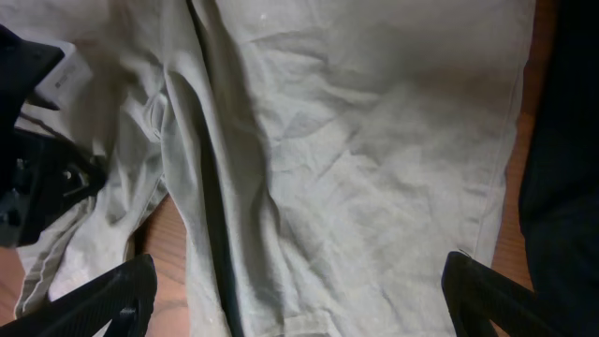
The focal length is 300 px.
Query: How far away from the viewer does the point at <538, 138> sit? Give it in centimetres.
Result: about 19.6 centimetres
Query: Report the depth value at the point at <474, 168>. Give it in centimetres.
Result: about 20.6 centimetres
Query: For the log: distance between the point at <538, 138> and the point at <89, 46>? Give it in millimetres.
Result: about 367 millimetres
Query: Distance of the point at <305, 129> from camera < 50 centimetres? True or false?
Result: true
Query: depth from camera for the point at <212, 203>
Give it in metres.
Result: about 0.223 metres
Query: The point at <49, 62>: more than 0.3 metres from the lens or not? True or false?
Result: false
